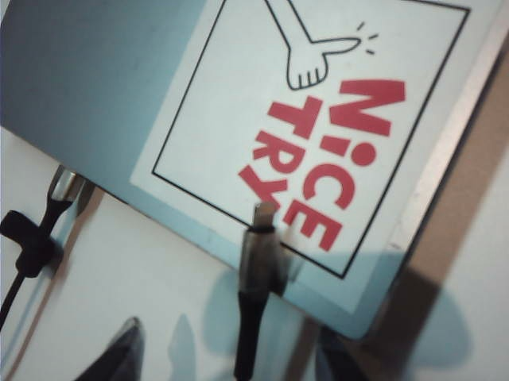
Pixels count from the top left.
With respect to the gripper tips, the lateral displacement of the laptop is 1.2 centimetres to the left.
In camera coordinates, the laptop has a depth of 12.4 centimetres.
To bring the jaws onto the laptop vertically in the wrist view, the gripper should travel 4.4 centimetres up.
